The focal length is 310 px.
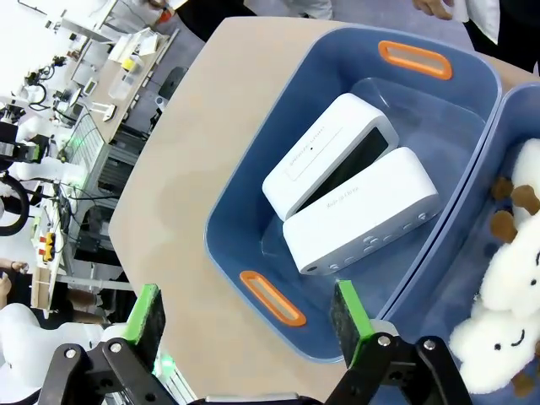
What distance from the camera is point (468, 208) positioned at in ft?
0.627

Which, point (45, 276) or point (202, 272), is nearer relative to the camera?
point (202, 272)

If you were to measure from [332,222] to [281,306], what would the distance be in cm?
9.3

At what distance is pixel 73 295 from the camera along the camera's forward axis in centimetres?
210.2

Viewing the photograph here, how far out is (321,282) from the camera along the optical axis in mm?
316

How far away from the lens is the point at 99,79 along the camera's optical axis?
5.937 ft

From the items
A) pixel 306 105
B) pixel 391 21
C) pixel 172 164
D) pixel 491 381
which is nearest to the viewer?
pixel 491 381

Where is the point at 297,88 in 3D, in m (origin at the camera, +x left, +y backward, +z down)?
(-0.028, -0.301, -0.125)

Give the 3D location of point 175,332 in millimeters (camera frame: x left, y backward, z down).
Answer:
(153, -447, 198)

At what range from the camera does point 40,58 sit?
2.898 meters

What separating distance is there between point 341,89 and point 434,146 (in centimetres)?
13.0

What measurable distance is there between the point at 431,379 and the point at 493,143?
0.173 m

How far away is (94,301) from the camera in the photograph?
7.469 feet

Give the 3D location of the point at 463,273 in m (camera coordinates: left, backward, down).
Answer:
(-0.174, -0.234, 0.059)

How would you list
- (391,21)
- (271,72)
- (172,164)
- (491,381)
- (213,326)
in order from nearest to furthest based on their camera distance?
(491,381) < (213,326) < (271,72) < (172,164) < (391,21)

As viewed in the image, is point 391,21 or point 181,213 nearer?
point 181,213

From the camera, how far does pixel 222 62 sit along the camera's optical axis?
1.818 feet

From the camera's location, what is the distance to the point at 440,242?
176 mm

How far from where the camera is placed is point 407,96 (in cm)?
30.1

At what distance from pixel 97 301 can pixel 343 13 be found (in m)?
2.910

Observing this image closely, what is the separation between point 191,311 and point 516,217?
0.427 meters

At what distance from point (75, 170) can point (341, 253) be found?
1617 mm

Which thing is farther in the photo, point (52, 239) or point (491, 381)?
point (52, 239)
